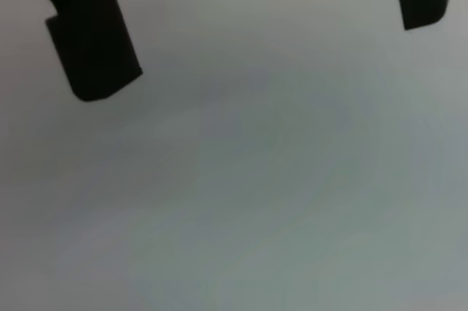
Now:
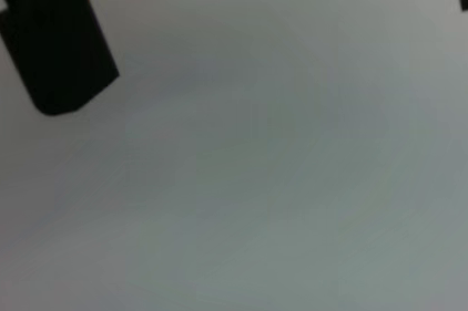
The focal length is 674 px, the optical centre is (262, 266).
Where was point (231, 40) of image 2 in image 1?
[244, 55]
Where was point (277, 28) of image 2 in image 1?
[287, 45]
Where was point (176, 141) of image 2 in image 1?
[192, 143]
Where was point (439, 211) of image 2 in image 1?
[425, 215]
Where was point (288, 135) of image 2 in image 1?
[292, 142]
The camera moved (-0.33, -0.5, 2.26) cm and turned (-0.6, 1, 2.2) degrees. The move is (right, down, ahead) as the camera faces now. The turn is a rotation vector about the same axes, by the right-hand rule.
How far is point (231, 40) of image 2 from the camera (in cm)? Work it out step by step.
In image 1: (244, 55)
Lens distortion: small
Corrected for the turn = (244, 55) rotated by (0.6, -1, -2.2) degrees = (224, 48)
Disparity in y = 48 - 40 = 8 px, too small to triangulate
Depth: about 21.3 cm
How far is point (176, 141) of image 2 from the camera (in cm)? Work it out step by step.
In image 1: (192, 143)
Lens distortion: small
Corrected for the turn = (192, 143) rotated by (0.6, -1, -2.2) degrees = (175, 138)
Disparity in y = 138 - 141 = -3 px, too small to triangulate
Depth: about 20.6 cm
